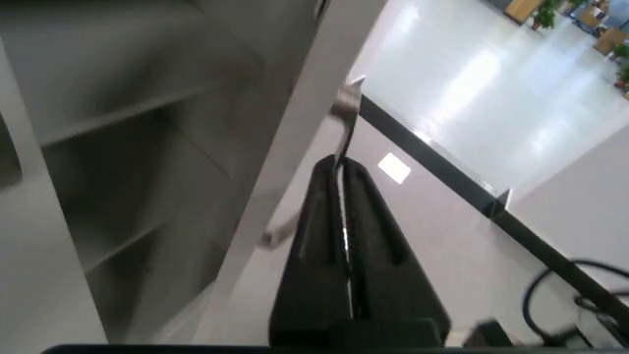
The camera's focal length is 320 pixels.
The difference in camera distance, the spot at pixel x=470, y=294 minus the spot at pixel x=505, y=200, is -27.1 cm.
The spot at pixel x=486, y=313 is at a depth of 104.8 cm.
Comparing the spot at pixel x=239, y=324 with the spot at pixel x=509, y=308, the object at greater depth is the spot at pixel x=509, y=308.
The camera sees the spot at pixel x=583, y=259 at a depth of 119.6 cm.
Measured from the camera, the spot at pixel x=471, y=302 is 105.9 cm away.
